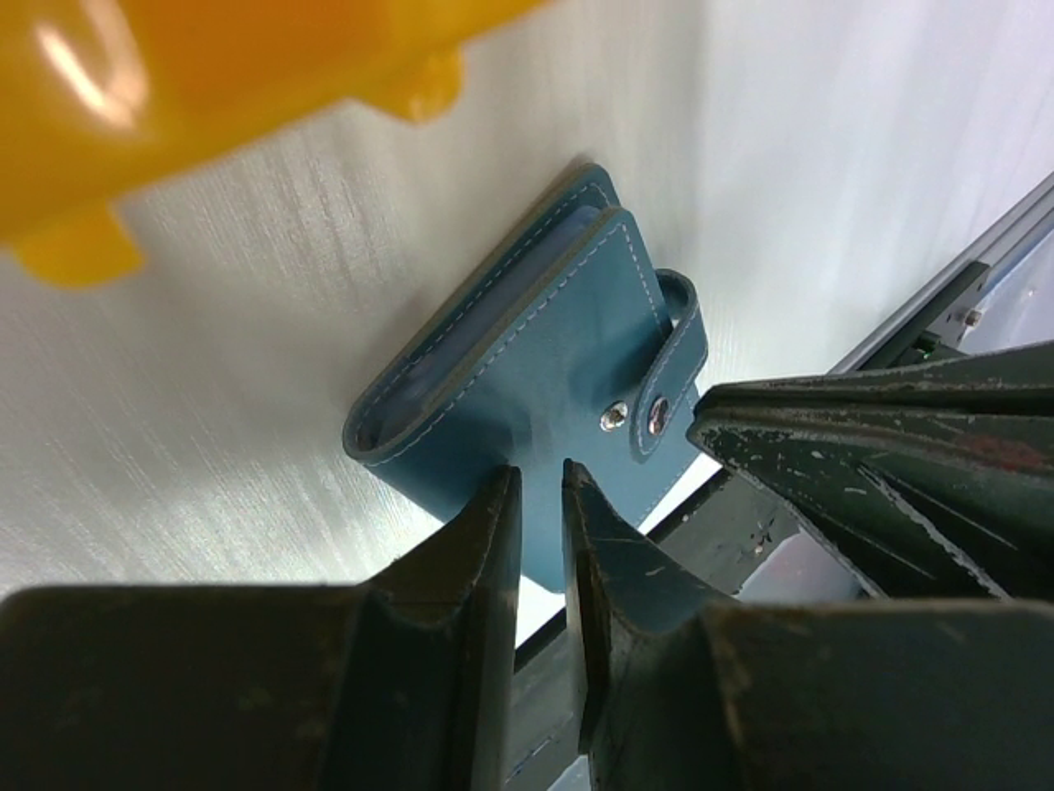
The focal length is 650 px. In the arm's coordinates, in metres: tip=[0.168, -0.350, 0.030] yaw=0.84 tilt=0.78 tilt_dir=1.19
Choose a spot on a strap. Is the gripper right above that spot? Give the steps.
Strap: at (676, 369)
Spot straight below the gripper: (527, 470)
Error right in the picture: about 0.042 m
Error up in the picture: about 0.013 m
Picture right, in the arm's axes = (cos(yaw), sin(yaw)) = (cos(0.84), sin(0.84)) = (0.667, 0.745)
Picture up, in the arm's axes = (-sin(yaw), cos(yaw)) = (-0.745, 0.667)
Move = error right * picture right + error up * picture up = 0.042 * (0.667, 0.745) + 0.013 * (-0.745, 0.667) = (0.018, 0.040) m
New position = tip + move = (0.168, -0.350) + (0.018, 0.040) = (0.186, -0.310) m
Distance to move = sqrt(0.018^2 + 0.040^2) = 0.044 m
Lined up (within 0.02 m)? 0.044 >= 0.02, so no
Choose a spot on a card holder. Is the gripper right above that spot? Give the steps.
Card holder: at (565, 353)
Spot straight below the gripper: (527, 470)
Error right in the picture: about 0.009 m
Error up in the picture: about 0.029 m
Picture right, in the arm's axes = (cos(yaw), sin(yaw)) = (cos(0.84), sin(0.84)) = (0.667, 0.745)
Picture up, in the arm's axes = (-sin(yaw), cos(yaw)) = (-0.745, 0.667)
Move = error right * picture right + error up * picture up = 0.009 * (0.667, 0.745) + 0.029 * (-0.745, 0.667) = (-0.016, 0.026) m
New position = tip + move = (0.168, -0.350) + (-0.016, 0.026) = (0.152, -0.324) m
Distance to move = sqrt((-0.016)^2 + 0.026^2) = 0.031 m
Lined up (within 0.02 m)? 0.031 >= 0.02, so no
